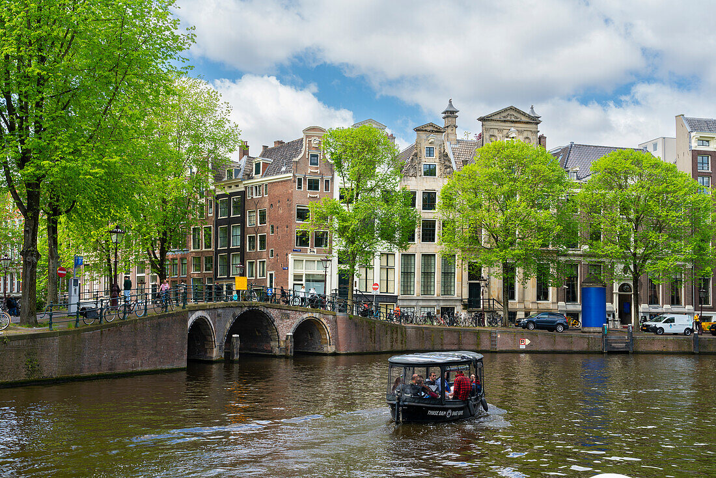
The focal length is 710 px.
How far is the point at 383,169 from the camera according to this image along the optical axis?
56.3 metres

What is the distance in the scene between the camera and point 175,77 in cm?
5347

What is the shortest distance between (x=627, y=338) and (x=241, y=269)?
106 ft

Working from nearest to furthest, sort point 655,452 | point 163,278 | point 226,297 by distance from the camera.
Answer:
point 655,452 < point 226,297 < point 163,278

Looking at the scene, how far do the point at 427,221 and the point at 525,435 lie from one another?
4408cm

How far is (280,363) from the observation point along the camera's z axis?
1646 inches

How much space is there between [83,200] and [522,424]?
2043 centimetres

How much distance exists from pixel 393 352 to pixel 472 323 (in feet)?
29.9

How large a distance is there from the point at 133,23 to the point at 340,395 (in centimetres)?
1810

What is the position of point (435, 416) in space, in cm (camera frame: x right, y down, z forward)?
(247, 567, 2277)

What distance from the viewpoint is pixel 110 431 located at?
20.6 m

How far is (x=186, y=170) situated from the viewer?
181 feet

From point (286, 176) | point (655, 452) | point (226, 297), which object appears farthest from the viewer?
point (286, 176)

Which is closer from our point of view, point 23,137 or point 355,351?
point 23,137

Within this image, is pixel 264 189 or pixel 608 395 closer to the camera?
pixel 608 395

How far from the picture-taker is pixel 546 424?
2369 centimetres

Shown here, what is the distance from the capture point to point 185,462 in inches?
686

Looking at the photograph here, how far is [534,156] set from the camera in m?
56.8

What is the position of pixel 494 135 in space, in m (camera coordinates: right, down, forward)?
(12.79, -9.74, 66.75)

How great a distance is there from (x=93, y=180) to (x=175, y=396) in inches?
367

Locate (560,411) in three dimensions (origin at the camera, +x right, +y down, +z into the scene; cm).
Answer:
(751, 638, 2638)

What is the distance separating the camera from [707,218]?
58812mm
